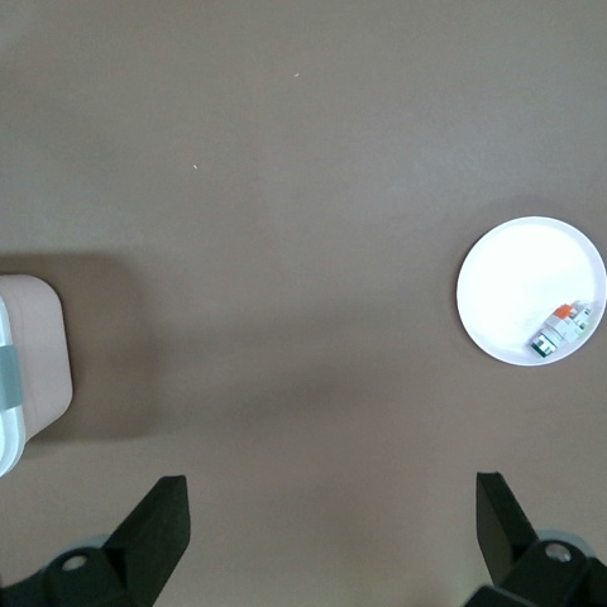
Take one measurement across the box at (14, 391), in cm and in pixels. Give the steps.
Real span: about 21.5 cm
Edge pixels: (14, 276), (14, 464)
Apparent span = 464 - 276 = 188 px
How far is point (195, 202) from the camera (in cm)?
61.5
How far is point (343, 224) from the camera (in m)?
0.613
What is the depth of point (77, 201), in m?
0.619
